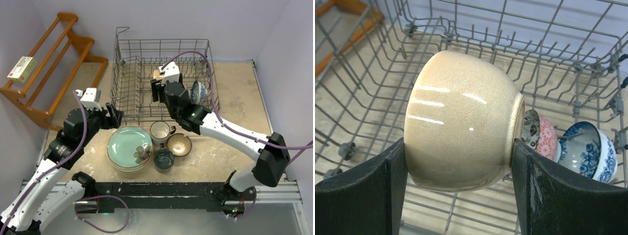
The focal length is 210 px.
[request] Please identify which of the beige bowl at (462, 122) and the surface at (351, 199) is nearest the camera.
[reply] The surface at (351, 199)
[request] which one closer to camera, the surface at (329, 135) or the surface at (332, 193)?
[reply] The surface at (332, 193)
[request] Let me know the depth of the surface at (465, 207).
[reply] 37.2 cm
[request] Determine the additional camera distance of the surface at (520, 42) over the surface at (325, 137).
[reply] 18.4 cm
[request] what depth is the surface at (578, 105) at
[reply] 44.2 cm
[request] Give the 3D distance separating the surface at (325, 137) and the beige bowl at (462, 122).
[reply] 32.9 cm
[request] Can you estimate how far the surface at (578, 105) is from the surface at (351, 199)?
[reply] 45.8 cm
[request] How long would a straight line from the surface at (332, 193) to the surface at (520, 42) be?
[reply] 54.0 cm
